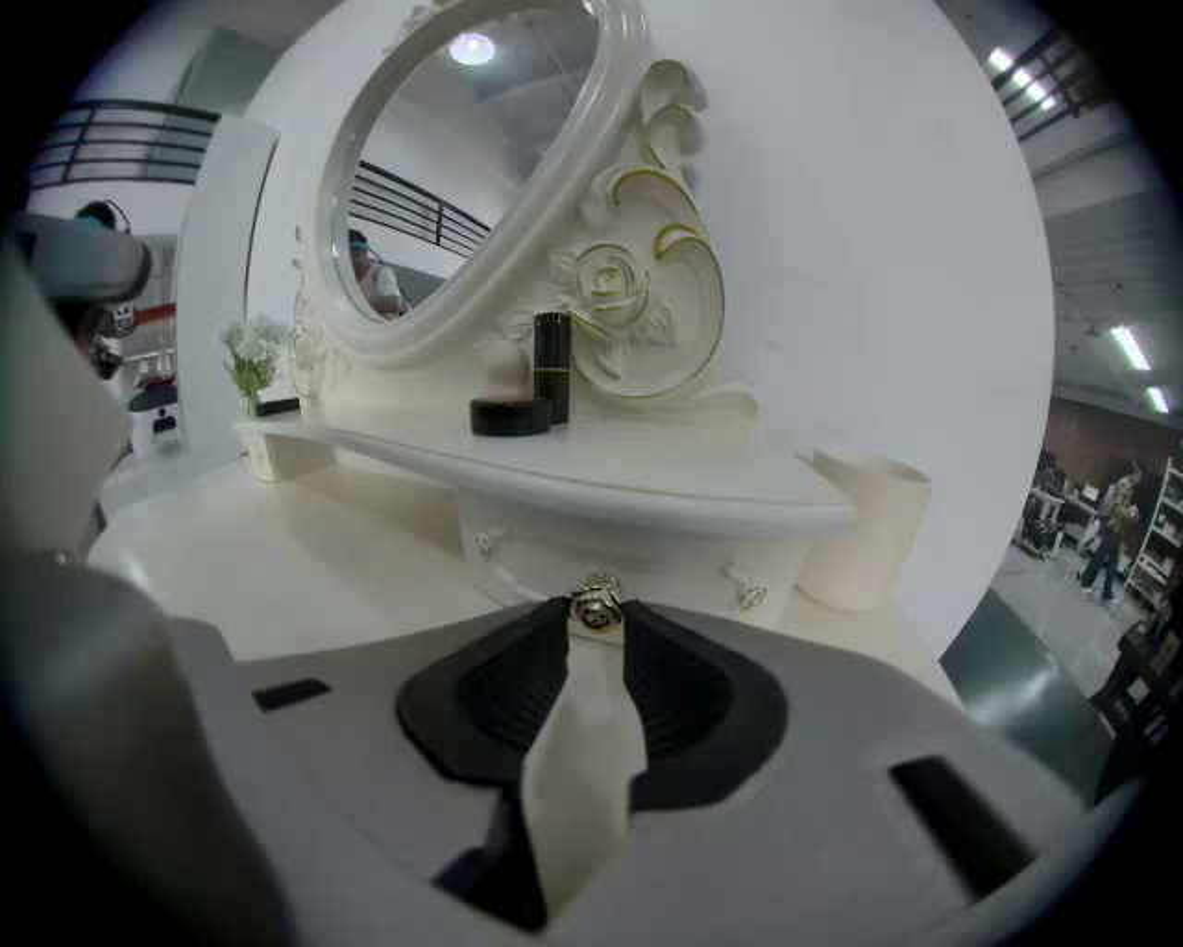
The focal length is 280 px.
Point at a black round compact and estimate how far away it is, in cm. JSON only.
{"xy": [511, 418], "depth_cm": 15.1}
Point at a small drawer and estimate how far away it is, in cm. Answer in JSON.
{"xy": [636, 557], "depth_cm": 11.9}
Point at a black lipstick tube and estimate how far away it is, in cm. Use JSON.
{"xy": [553, 368], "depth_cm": 17.8}
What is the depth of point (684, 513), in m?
0.09
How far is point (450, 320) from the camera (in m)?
0.22
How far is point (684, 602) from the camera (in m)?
0.12
